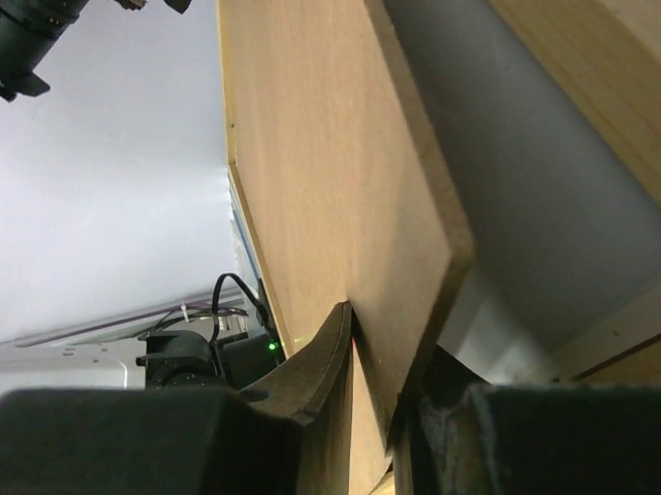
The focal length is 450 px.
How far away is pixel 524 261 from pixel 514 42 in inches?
2.15

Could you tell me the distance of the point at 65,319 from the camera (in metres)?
0.79

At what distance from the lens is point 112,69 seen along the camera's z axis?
1.770 ft

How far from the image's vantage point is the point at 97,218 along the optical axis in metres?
0.68

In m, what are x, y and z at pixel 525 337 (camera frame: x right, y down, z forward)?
(0.055, 0.025, 0.120)

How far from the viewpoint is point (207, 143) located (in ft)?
2.14

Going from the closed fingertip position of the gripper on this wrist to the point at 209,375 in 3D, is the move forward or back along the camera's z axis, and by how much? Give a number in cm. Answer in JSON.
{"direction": "forward", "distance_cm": 31.7}

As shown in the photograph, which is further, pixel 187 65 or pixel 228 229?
pixel 228 229

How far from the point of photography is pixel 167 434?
0.106 feet

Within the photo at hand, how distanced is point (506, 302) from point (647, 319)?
44 millimetres

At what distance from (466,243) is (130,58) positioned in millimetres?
578

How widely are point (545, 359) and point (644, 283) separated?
0.04 meters

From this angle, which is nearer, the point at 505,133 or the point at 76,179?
the point at 505,133

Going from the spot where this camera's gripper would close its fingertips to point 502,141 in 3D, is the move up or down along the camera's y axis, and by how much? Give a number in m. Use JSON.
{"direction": "up", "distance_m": 0.048}

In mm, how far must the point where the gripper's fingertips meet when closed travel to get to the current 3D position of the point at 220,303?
713

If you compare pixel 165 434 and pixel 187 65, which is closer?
pixel 165 434

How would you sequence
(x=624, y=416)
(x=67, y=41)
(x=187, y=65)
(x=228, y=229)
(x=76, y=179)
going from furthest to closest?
(x=228, y=229) → (x=76, y=179) → (x=187, y=65) → (x=67, y=41) → (x=624, y=416)

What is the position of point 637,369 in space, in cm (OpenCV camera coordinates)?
(6.4, 2.5, 8.6)

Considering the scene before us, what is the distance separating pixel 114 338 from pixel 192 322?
145 millimetres

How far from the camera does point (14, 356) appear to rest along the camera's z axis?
17.10 inches

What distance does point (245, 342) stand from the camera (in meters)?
0.51

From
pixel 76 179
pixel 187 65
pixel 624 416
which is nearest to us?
pixel 624 416

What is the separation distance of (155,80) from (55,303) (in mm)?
423

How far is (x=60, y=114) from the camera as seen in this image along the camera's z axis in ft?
1.83

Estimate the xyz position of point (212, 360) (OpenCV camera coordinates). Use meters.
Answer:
(-0.121, 0.118, 0.476)

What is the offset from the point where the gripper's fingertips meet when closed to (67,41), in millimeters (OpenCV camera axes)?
(-292, -240, 355)

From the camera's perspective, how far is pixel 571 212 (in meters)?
0.10
